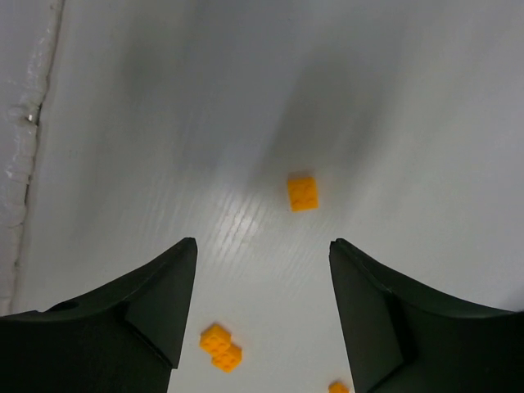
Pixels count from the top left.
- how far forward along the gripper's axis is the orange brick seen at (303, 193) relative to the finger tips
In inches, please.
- 1.7 inches in the pointing direction.
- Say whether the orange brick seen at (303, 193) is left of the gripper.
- nope
